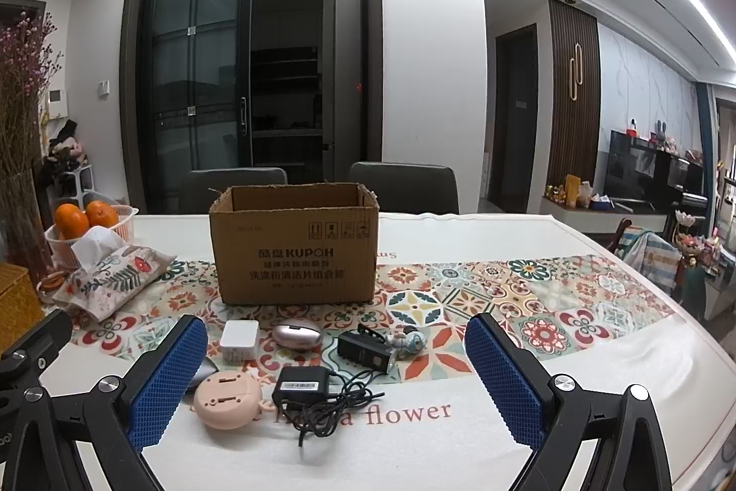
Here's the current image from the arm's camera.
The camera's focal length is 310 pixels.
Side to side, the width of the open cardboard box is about 8.8 inches.
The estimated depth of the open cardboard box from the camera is 16.2 inches.
